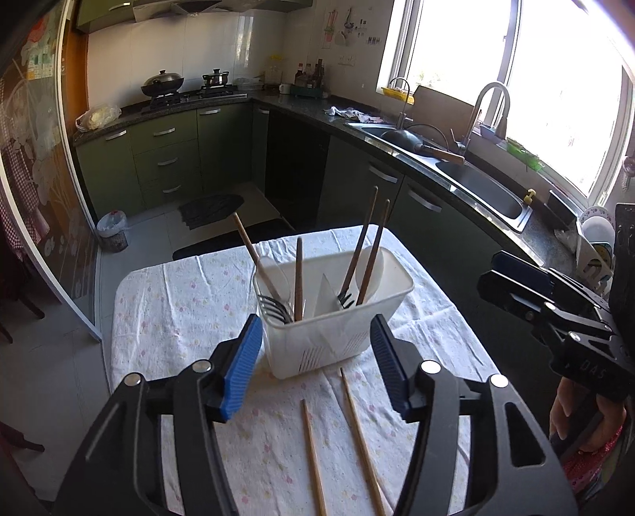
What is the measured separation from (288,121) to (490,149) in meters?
1.027

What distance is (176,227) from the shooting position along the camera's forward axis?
4.880 ft

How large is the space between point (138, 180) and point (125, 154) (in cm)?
22.1

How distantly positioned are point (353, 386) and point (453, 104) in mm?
1270

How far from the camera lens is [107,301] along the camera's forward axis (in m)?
0.997

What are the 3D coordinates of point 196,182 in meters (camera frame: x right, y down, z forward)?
(-0.869, -0.569, 1.577)

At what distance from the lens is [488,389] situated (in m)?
0.060

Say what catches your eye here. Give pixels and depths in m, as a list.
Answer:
- waste bin (113, 230): 1.155 m
- sink (480, 187): 0.828 m
- cloth-covered table (179, 318): 0.321 m
- white plastic utensil caddy (341, 330): 0.219 m

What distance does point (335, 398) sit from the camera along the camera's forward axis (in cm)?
27.6

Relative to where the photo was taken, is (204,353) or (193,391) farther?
(204,353)

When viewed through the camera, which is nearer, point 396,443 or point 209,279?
point 396,443

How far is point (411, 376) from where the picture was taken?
71 mm

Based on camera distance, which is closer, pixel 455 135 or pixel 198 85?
pixel 455 135

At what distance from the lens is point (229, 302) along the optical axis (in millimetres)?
358

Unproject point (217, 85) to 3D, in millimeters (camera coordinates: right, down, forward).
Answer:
(-718, -1281, 1344)

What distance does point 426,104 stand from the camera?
0.983m

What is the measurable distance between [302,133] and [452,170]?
2.336 feet

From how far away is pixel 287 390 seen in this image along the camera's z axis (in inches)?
10.82
